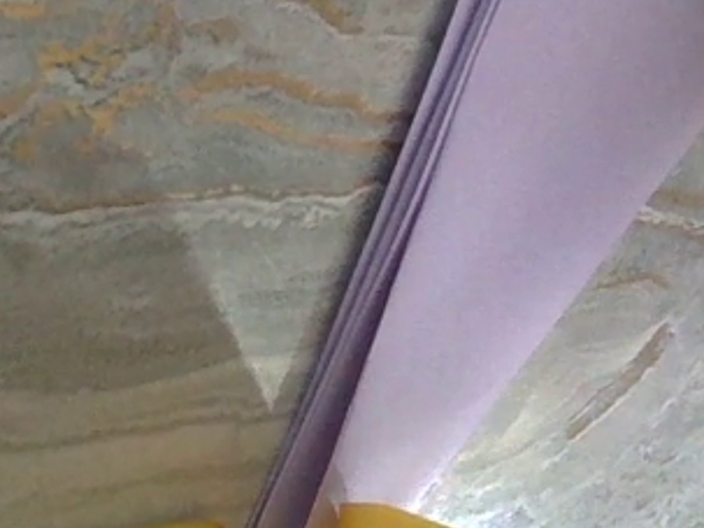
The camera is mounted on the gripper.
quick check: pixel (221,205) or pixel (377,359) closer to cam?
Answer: Pixel (221,205)
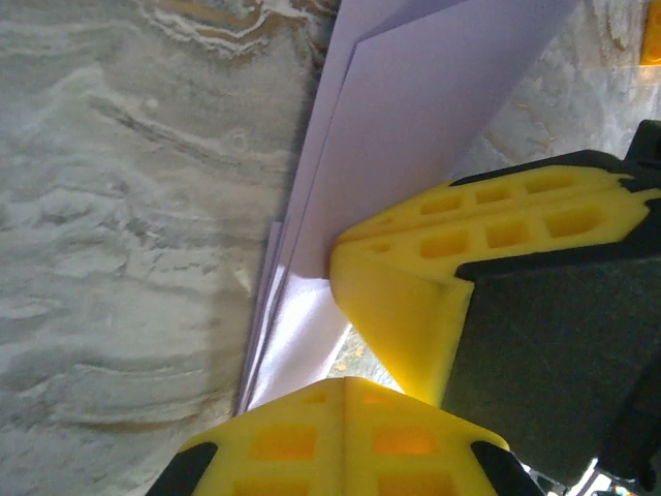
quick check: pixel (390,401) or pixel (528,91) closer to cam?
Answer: Pixel (390,401)
